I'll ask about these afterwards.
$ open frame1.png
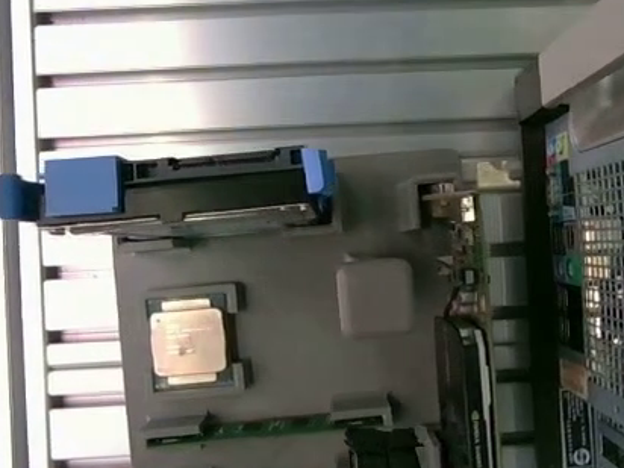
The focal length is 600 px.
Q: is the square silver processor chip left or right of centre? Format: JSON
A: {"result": "left"}
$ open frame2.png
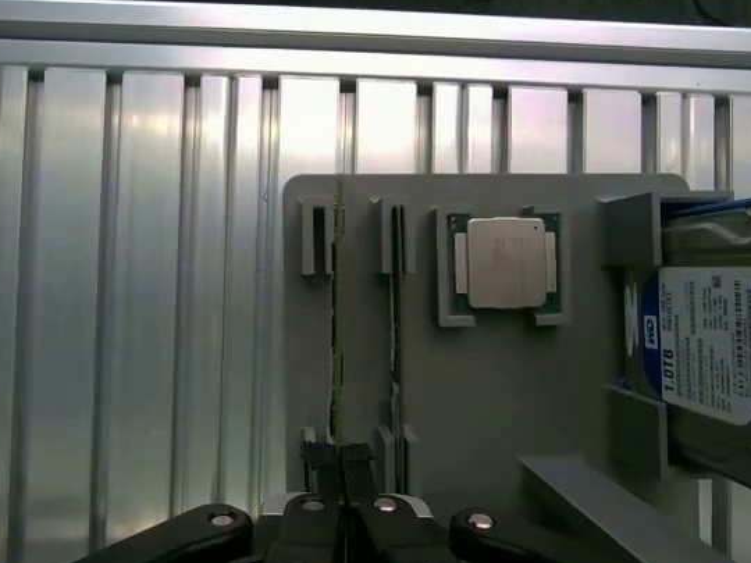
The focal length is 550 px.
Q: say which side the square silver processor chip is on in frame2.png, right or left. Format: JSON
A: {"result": "right"}
